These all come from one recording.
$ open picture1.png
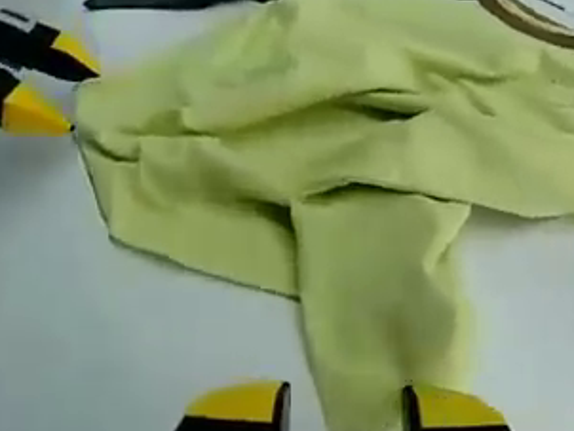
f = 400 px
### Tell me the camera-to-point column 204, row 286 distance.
About 0.158 m

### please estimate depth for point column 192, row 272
About 0.162 m

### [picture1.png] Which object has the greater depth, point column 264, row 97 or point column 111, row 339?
Point column 264, row 97

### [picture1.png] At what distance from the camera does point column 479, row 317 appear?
About 0.133 m

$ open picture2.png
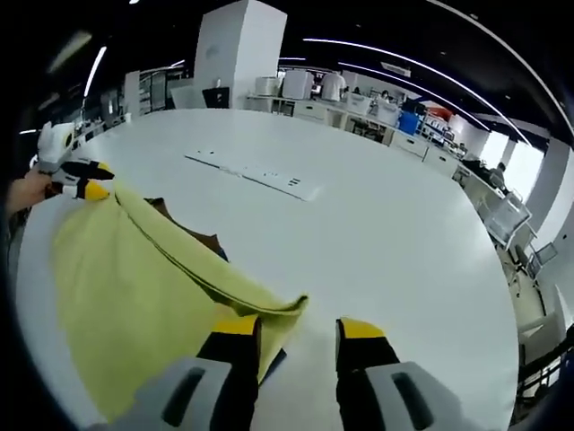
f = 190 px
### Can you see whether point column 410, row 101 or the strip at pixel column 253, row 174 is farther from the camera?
Point column 410, row 101

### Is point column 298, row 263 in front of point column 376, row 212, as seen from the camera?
Yep

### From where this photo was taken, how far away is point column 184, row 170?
About 0.284 m

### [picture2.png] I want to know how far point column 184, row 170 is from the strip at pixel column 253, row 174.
About 0.132 m

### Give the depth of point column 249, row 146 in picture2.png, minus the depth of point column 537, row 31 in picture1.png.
0.146 m

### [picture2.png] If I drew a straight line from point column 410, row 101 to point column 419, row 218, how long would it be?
About 5.904 m

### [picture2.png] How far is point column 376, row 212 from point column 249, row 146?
About 0.309 m

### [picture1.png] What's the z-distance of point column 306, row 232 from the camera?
About 0.154 m

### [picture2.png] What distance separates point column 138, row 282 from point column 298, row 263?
About 0.155 m

